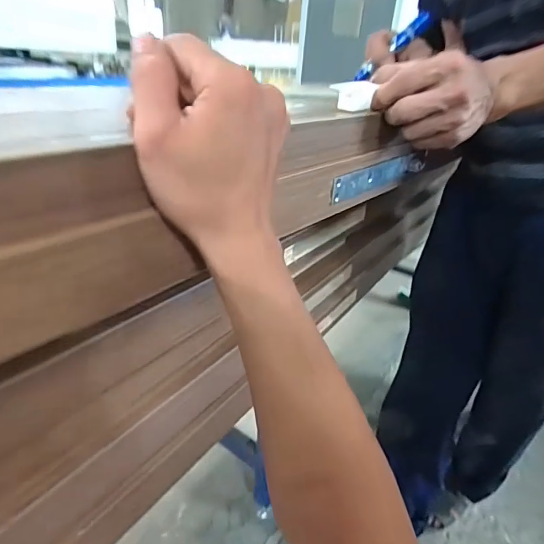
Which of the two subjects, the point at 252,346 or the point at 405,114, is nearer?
the point at 252,346

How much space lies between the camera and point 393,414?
861 mm

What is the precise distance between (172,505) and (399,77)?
3.511 feet

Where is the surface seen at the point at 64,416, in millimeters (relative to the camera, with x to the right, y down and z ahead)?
(-162, 113, 320)

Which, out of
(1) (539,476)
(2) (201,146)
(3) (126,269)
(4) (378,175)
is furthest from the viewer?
(1) (539,476)

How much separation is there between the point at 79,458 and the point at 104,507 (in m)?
0.050

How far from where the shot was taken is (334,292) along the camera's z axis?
26.64 inches

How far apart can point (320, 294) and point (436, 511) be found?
0.720 metres

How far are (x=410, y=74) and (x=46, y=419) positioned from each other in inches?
17.06

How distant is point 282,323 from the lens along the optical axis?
242 millimetres

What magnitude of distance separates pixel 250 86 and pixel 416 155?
1.183 feet

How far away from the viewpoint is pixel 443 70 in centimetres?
39.2

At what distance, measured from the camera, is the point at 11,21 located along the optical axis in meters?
1.954

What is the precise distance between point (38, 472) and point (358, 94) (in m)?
0.439

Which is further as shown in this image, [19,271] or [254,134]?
[254,134]

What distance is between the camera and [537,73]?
44.1 cm

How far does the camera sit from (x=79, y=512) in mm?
336

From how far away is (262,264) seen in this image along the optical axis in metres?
0.238

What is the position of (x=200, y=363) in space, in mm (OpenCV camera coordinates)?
(-70, 90, 406)

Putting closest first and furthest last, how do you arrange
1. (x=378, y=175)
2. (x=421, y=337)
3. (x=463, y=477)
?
(x=378, y=175)
(x=421, y=337)
(x=463, y=477)

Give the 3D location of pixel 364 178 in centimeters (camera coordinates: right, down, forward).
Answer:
(9.5, -9.6, 43.5)

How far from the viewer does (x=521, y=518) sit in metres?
1.023

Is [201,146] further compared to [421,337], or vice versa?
[421,337]
